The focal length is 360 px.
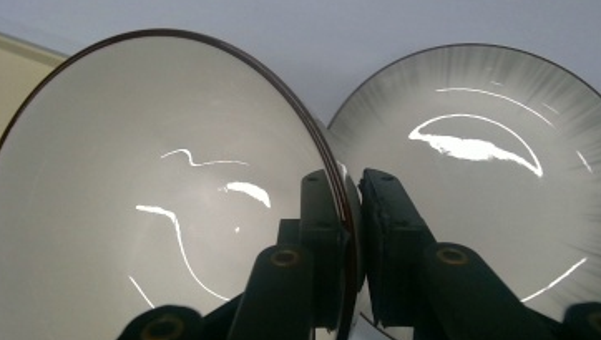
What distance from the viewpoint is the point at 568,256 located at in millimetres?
196

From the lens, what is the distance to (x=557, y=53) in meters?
0.23

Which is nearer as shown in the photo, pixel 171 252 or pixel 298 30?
pixel 171 252

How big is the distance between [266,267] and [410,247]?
0.094ft

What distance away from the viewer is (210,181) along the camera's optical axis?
0.15m

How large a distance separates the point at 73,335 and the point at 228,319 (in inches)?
4.29

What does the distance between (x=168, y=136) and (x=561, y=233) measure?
0.21 m

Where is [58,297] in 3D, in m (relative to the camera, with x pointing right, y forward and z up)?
(-0.088, 0.135, -0.047)

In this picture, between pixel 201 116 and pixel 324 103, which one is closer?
pixel 201 116

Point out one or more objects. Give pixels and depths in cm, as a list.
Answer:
- bowl (148, 201): 15.0 cm
- plate (498, 166): 21.5 cm

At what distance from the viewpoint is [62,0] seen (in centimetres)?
31.8

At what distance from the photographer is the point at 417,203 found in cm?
23.0

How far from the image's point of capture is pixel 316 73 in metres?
0.26

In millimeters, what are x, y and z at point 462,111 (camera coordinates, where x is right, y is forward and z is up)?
(102, 222, 36)

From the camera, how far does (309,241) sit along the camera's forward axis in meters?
0.07

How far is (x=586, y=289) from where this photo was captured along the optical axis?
0.19m

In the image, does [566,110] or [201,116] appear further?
[566,110]
